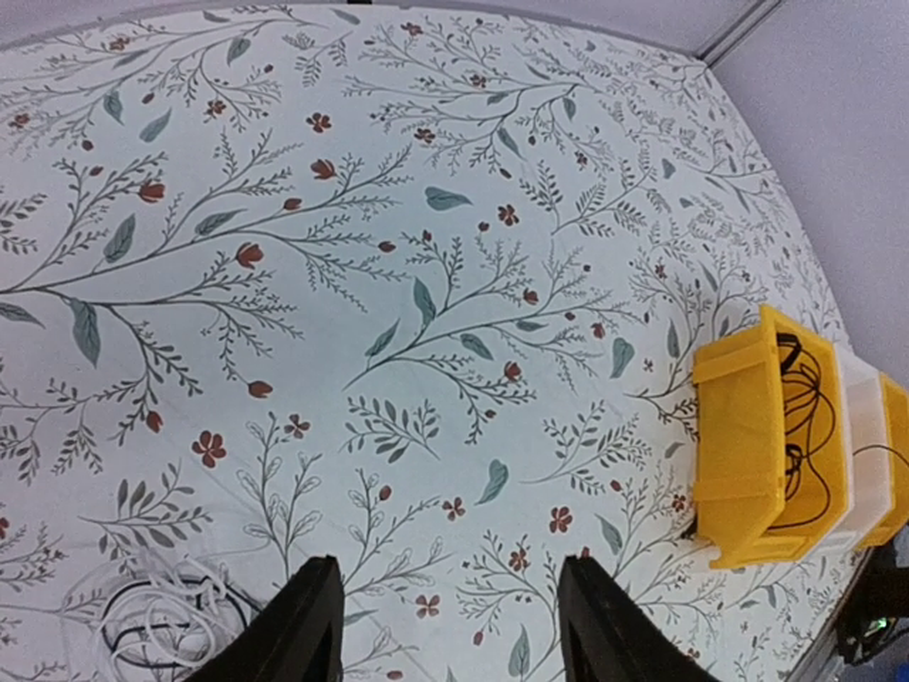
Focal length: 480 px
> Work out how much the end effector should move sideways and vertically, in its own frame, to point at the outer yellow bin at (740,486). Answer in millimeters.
Right by 188mm, then down by 117mm
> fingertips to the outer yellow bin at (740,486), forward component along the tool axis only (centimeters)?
13.6cm
